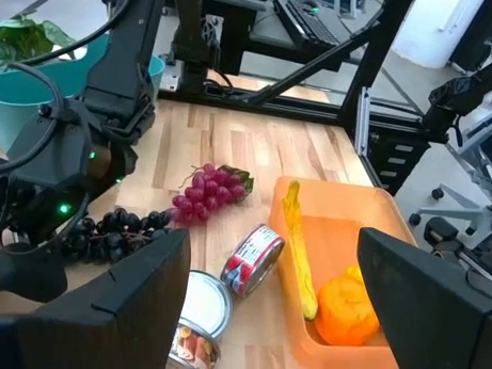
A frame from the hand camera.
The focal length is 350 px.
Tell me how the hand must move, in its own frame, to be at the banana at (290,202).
right by 51 mm, down by 135 mm and forward by 342 mm
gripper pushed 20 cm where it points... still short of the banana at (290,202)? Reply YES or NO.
YES
